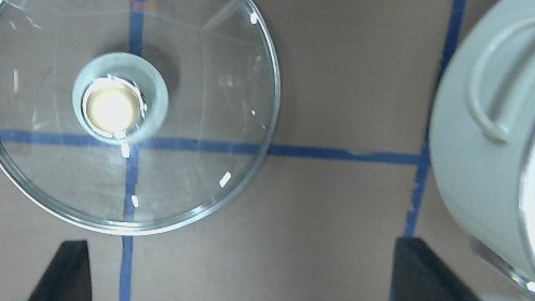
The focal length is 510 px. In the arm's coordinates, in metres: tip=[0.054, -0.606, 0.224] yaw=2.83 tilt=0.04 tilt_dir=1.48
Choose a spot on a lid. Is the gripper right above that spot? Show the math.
Lid: pixel (201, 107)
Where the gripper would land: (222, 106)
Error right in the image ≈ -0.018 m
Error up in the image ≈ 0.000 m
Image right, in the arm's axes = (cos(yaw), sin(yaw)) = (cos(2.83), sin(2.83)) = (-0.952, 0.307)
Image up, in the arm's axes = (-sin(yaw), cos(yaw)) = (-0.307, -0.952)
Move = error right * image right + error up * image up = -0.018 * (-0.952, 0.307) + 0.000 * (-0.307, -0.952) = (0.017, -0.006) m
Goal = tip + move = (0.054, -0.606) + (0.017, -0.006) = (0.071, -0.612) m
Distance to move = sqrt(0.017^2 + (-0.006)^2) = 0.018 m
Lined up (within 0.02 m)? 0.018 < 0.02, so yes
